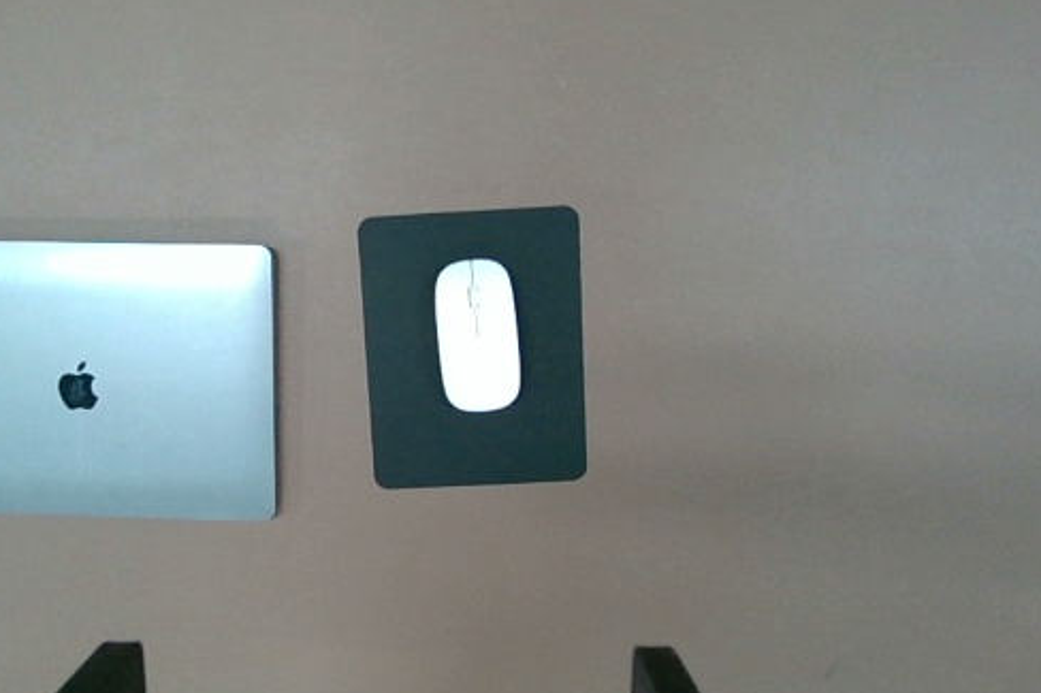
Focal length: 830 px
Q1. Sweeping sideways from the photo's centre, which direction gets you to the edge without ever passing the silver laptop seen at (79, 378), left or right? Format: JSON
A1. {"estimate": "right"}

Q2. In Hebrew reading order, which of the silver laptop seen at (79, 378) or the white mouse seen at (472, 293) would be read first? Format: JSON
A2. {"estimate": "the white mouse"}

